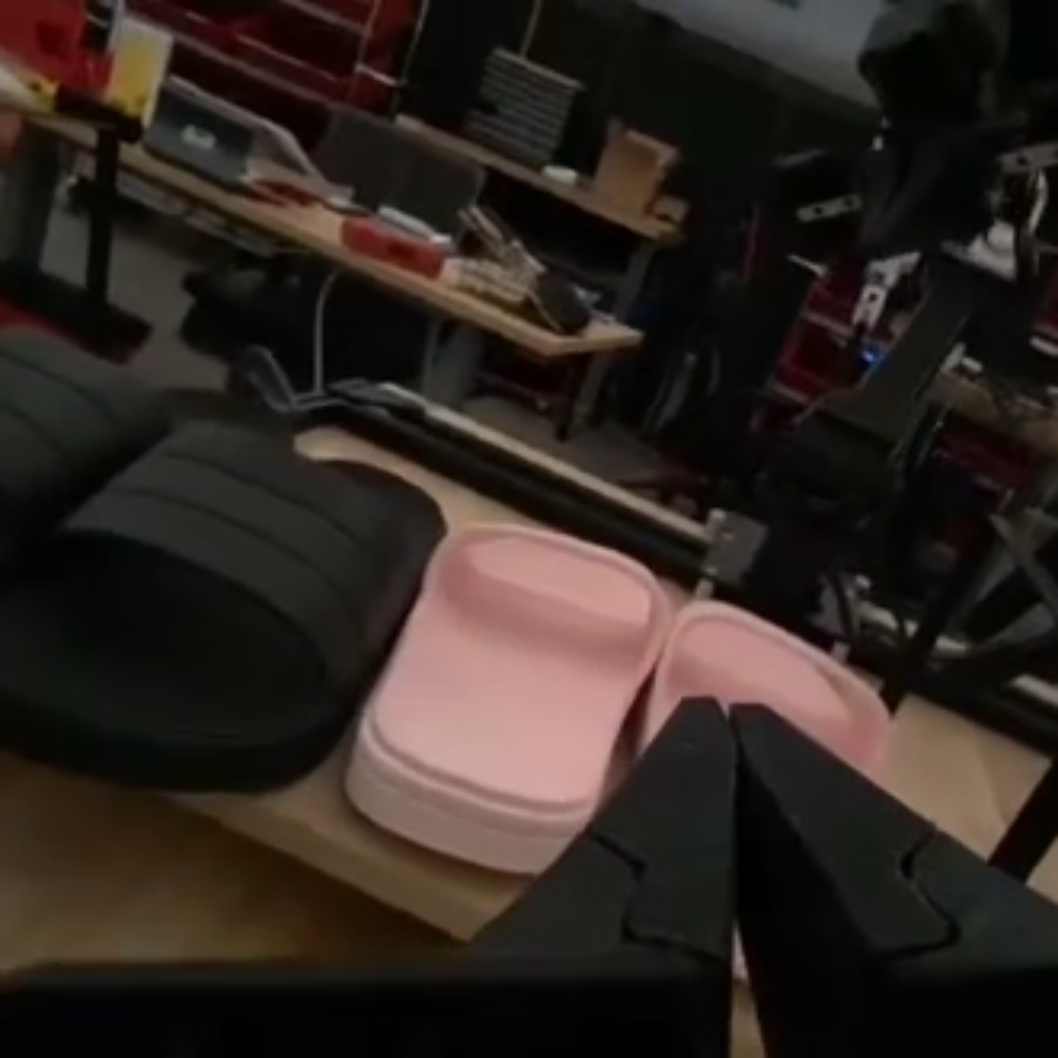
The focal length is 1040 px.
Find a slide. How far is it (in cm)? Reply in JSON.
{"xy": [525, 653], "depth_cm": 38.9}
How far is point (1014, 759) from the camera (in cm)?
72.8
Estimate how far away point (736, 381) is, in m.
4.189
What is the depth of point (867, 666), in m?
0.753
